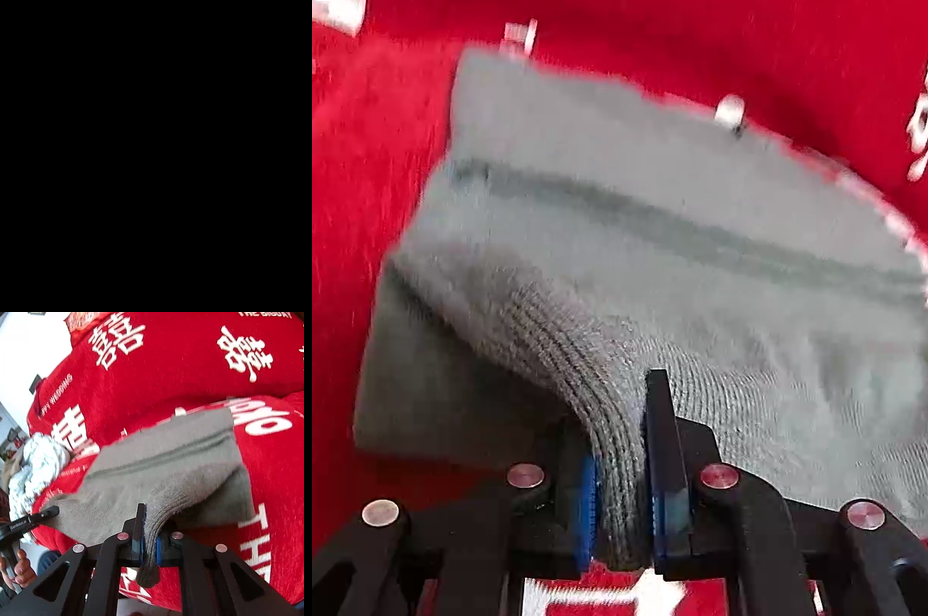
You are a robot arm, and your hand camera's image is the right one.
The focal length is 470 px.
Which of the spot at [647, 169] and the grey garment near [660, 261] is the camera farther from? The spot at [647, 169].
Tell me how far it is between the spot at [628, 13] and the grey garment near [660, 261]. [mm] 297 millimeters.
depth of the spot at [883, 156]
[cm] 53.4 centimeters.
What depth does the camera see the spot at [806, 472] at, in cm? 17.7 centimeters.
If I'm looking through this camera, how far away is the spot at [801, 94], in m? 0.463 meters.
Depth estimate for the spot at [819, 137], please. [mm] 517 millimeters.
